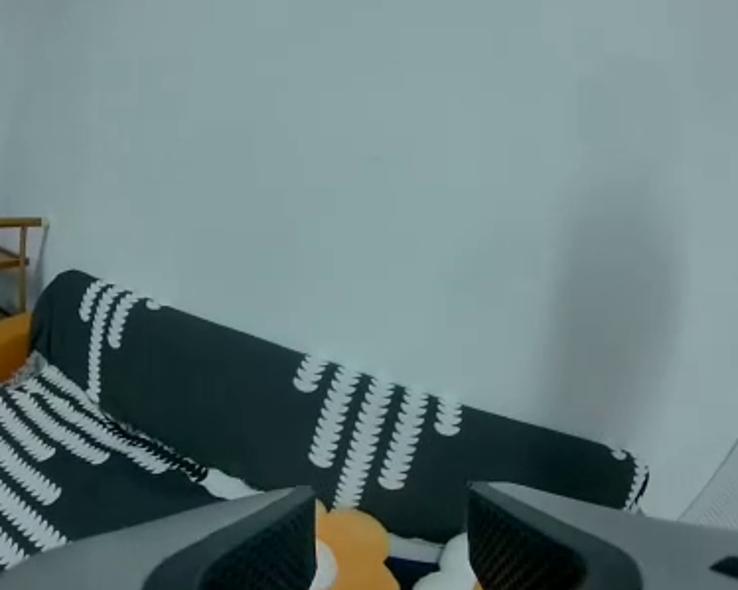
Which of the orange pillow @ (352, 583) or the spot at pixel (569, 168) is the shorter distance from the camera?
The orange pillow @ (352, 583) is nearer the lens.
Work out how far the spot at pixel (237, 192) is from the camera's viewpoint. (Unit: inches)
Approximately 20.6 in.
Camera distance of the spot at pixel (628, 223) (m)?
Its depth is about 0.402 m.
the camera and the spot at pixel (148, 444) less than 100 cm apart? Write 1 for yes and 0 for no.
1
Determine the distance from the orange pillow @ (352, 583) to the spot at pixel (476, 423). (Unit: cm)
32.7 cm or so.
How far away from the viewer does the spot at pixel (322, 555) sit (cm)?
Roughly 34.6 cm from the viewpoint.
